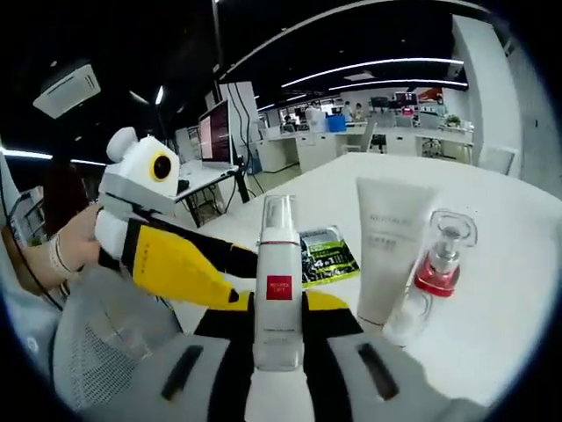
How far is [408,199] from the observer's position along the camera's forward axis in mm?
99

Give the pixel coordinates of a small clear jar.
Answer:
(409, 316)

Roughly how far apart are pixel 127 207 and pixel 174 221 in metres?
0.052

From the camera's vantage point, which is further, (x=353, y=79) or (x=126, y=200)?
(x=353, y=79)

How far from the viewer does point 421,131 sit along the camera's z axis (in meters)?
1.984

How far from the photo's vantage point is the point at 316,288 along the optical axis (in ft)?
0.870

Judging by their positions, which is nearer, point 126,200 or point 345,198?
point 126,200

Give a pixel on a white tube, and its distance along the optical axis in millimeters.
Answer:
(386,251), 122 millimeters

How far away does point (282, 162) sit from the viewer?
3891mm

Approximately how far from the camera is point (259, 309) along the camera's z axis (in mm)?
95

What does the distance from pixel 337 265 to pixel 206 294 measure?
0.270m

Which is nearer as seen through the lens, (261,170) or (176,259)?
(176,259)

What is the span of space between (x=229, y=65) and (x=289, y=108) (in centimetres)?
238.0

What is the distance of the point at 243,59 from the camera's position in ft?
9.410

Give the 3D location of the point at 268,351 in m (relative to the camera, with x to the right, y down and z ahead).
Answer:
(-0.006, 0.080, 0.082)

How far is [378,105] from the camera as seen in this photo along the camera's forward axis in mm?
3805

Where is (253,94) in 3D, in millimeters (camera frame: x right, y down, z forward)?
(-690, -3084, 4203)

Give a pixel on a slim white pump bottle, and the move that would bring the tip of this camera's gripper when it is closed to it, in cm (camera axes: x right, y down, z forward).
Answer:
(279, 255), offset (-1.1, -2.7, -1.5)

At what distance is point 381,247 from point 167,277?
138mm

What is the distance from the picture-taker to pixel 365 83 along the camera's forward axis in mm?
4092
